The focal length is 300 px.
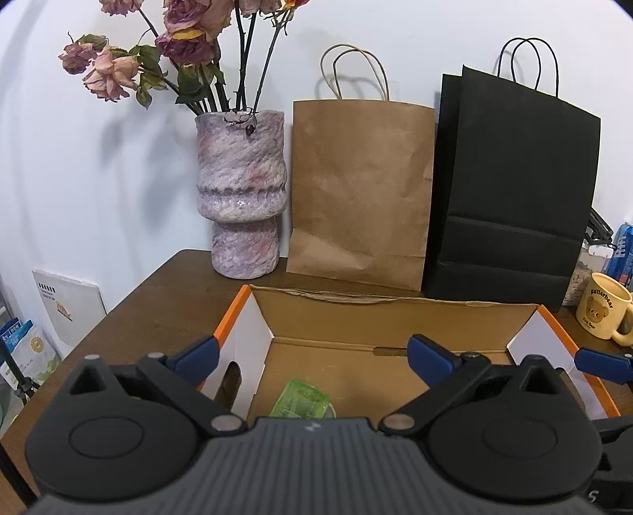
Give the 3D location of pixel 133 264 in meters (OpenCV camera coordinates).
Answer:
(-0.423, 0.001, 0.598)

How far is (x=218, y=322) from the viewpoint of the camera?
33.8cm

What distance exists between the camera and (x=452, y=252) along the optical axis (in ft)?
1.190

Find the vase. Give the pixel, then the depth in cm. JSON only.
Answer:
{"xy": [241, 194], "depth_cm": 36.4}

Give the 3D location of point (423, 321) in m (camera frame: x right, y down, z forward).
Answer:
(0.111, 0.058, 0.283)

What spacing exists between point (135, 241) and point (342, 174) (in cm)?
47.7

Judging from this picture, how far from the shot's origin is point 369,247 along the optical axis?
414 mm

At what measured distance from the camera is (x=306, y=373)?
0.272 meters

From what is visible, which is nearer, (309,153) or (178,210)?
(309,153)

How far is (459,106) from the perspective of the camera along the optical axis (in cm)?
29.3

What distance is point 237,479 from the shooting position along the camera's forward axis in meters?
0.041

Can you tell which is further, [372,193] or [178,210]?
[178,210]

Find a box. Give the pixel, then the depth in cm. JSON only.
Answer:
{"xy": [396, 313], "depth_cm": 28.2}

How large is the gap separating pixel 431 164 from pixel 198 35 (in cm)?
33.3

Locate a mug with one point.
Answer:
(603, 305)

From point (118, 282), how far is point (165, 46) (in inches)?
23.98

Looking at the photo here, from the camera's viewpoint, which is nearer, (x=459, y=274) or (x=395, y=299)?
(x=395, y=299)

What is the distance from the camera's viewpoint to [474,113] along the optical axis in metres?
0.291

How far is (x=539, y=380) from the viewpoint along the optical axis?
7.5 cm

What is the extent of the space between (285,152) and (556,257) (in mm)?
451
